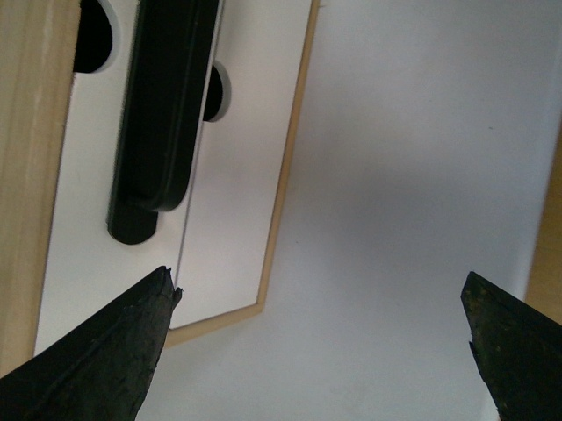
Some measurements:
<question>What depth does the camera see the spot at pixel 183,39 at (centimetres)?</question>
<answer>approx. 16.1 cm</answer>
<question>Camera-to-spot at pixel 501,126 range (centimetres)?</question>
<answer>approx. 23.8 cm</answer>
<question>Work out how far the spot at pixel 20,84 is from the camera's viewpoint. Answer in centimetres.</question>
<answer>approx. 14.9 cm</answer>
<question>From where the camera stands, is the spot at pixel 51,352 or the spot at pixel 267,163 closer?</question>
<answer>the spot at pixel 51,352</answer>
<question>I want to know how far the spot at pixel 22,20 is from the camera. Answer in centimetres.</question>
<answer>approx. 14.7 cm</answer>
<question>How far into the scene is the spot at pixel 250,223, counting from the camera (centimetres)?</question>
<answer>approx. 29.2 cm</answer>
